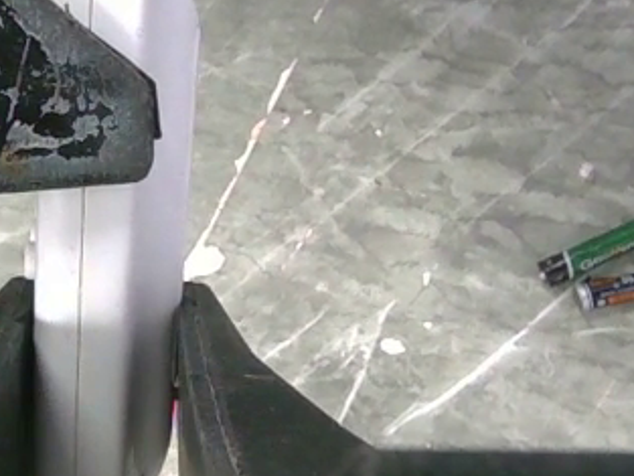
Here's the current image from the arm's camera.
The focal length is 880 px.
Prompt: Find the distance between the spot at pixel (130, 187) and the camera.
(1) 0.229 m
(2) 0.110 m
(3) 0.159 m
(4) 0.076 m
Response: (2) 0.110 m

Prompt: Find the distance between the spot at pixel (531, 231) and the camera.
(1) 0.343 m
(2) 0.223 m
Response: (1) 0.343 m

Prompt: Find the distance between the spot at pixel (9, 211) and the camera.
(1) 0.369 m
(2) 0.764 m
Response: (1) 0.369 m

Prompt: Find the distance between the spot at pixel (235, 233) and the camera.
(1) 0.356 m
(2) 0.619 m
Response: (1) 0.356 m

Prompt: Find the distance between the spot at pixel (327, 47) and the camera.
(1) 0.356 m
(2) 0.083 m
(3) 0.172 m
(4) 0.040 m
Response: (1) 0.356 m

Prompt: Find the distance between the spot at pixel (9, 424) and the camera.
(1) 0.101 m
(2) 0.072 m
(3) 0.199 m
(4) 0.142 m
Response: (1) 0.101 m

